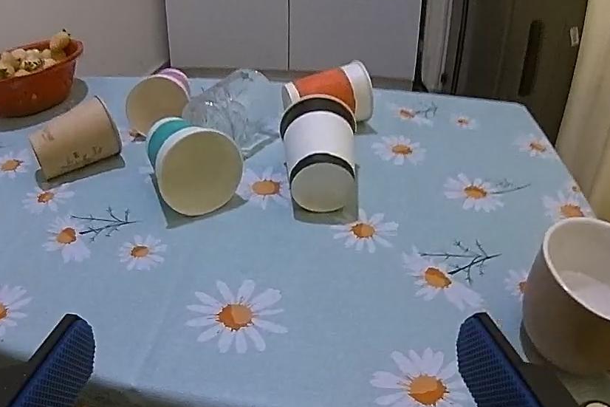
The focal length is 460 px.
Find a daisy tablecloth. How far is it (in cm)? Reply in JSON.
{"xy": [300, 281], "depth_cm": 32.3}
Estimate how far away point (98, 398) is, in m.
0.26
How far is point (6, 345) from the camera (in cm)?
26.5
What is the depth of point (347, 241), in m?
0.36
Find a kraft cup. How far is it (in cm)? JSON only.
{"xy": [77, 148], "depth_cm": 43.1}
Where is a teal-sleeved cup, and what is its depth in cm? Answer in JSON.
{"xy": [195, 165], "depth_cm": 37.0}
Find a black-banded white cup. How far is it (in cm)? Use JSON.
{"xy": [320, 163], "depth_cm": 36.0}
